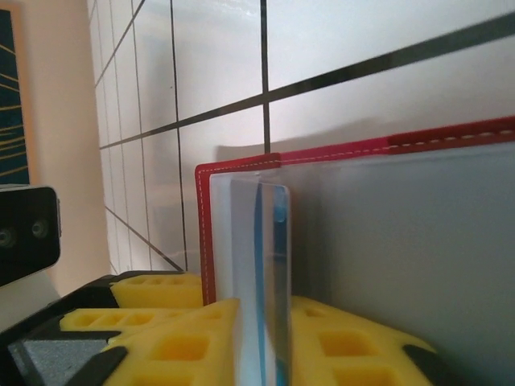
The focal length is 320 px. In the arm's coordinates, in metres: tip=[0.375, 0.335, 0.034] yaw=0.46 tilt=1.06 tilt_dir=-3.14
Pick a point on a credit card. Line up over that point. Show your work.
Credit card: pixel (273, 241)
Spot straight below the gripper: (278, 309)
Gap right in the image ≈ -0.004 m
Gap up in the image ≈ 0.020 m
Image right, in the arm's axes = (cos(yaw), sin(yaw)) = (cos(0.46), sin(0.46)) = (0.896, 0.444)
Image up, in the arm's axes = (-sin(yaw), cos(yaw)) = (-0.444, 0.896)
Move = gap right × image right + gap up × image up = -0.004 × (0.896, 0.444) + 0.020 × (-0.444, 0.896) = (-0.012, 0.016) m
Goal = tip + move = (0.375, 0.335) + (-0.012, 0.016) = (0.363, 0.351) m
Distance to move = √((-0.012)² + 0.016²) = 0.02000 m
Lined up already (within 0.02 m)? 0.02000 ≥ 0.02, so no
